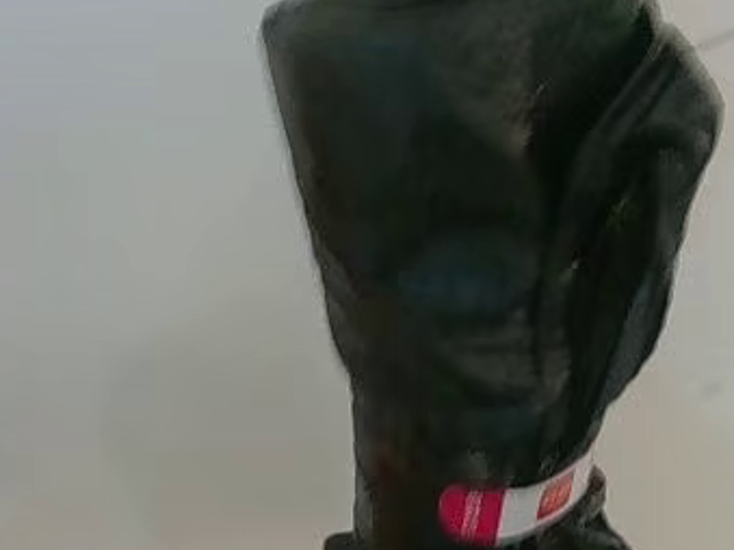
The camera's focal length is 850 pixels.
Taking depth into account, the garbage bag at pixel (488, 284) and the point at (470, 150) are 2 centimetres apart.
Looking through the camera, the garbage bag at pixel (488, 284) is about 11 centimetres away.
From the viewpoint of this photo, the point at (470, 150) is 11 centimetres away.
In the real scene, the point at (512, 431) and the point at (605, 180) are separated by 4 centimetres, point to point.
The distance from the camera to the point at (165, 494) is 29 centimetres.
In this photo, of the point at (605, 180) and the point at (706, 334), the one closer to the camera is the point at (605, 180).
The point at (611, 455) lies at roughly 25 centimetres from the camera.
